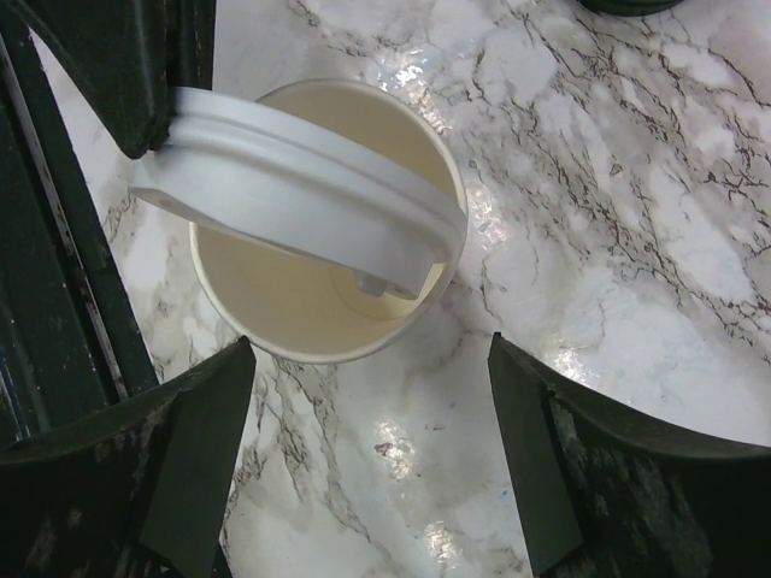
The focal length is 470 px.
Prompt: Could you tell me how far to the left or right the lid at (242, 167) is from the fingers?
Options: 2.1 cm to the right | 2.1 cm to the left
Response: 2.1 cm to the left

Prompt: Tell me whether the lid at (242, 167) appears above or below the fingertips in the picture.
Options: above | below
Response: above

